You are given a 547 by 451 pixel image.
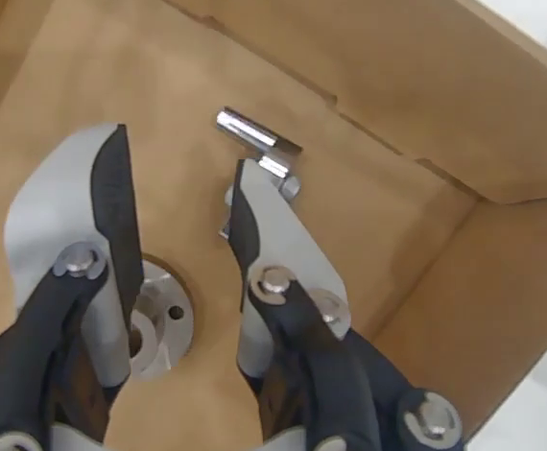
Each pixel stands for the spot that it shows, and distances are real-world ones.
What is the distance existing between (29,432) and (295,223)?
0.07 m

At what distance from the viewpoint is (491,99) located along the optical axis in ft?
0.45

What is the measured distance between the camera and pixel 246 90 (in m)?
0.17

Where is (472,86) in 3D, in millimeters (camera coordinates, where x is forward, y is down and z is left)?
(137, -38, -54)

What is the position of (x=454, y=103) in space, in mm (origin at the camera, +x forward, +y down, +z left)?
(147, -36, -53)

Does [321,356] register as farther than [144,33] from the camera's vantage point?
No

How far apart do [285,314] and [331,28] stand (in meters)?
0.09

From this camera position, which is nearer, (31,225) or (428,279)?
(31,225)

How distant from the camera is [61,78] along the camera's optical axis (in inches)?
6.36

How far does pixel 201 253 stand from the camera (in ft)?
0.63

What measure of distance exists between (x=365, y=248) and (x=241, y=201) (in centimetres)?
9.3

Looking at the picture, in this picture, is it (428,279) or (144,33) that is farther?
(428,279)

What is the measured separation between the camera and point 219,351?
207mm

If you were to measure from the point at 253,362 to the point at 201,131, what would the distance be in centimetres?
10.3

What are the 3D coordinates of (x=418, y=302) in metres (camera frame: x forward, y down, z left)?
(0.202, 0.029, -0.055)

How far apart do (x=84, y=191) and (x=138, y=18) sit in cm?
9.2

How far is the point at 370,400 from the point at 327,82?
118mm

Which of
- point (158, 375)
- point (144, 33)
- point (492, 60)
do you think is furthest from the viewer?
point (158, 375)

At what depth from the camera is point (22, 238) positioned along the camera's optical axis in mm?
95

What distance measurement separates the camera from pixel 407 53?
0.445 feet

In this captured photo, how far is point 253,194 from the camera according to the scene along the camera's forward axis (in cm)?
12.0

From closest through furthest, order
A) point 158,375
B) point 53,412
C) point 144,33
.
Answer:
1. point 53,412
2. point 144,33
3. point 158,375

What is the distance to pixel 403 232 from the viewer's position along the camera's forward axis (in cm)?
20.2
